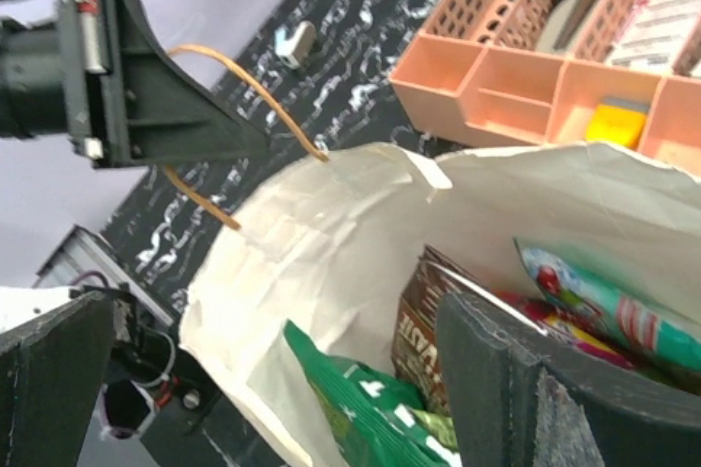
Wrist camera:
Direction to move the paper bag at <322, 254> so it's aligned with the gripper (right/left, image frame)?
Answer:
Left.
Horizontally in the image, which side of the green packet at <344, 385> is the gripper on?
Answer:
Left.
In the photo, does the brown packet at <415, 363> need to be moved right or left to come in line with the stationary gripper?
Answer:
Left.
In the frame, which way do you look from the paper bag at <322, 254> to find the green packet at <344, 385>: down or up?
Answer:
Down.
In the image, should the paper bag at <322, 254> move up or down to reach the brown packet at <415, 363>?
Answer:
Down.
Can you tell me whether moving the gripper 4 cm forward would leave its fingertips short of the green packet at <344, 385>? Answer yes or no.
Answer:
Yes.
